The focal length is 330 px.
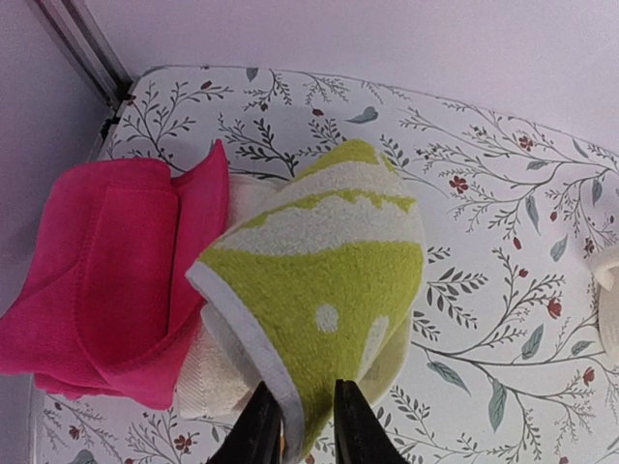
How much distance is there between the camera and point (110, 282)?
0.155 m

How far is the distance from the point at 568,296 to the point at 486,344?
0.090 meters

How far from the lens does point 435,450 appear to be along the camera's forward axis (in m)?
0.176

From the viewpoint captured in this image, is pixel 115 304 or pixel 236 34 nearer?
pixel 115 304

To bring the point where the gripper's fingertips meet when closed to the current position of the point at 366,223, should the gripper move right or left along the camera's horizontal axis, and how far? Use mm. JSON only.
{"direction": "right", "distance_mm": 25}

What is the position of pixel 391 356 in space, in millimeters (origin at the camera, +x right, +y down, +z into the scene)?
(47, 72, 171)

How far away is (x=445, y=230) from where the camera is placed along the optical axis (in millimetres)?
223

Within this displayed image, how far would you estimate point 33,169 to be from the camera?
8.71 inches

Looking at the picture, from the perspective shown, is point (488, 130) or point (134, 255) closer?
point (134, 255)

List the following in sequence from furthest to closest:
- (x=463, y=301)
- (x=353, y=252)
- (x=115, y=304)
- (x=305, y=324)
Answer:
(x=463, y=301) > (x=115, y=304) > (x=353, y=252) > (x=305, y=324)

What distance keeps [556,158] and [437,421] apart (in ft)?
0.822

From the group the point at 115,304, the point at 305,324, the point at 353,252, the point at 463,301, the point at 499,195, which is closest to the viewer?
the point at 305,324

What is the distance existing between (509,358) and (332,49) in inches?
10.71

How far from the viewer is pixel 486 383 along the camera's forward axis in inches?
7.45

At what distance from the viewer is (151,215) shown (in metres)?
0.180

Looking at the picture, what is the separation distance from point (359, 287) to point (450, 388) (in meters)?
0.137

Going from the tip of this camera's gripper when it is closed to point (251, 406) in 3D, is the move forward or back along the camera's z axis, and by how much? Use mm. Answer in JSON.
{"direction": "back", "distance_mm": 18}

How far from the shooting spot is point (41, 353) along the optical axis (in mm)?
123

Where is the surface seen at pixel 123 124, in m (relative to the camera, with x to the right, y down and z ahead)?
(-0.165, -0.093, 0.255)

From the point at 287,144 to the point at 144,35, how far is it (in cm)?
17.2

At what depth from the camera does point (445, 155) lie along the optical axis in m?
0.241

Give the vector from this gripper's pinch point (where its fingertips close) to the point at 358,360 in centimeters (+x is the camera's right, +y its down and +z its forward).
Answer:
(1.8, -0.5, 1.5)

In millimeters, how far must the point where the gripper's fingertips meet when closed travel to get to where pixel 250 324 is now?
30

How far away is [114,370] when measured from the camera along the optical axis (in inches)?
4.61

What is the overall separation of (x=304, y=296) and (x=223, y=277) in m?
0.025

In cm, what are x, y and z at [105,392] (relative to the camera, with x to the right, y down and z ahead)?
(-12.4, 10.2, 16.0)

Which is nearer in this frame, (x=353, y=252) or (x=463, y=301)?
(x=353, y=252)
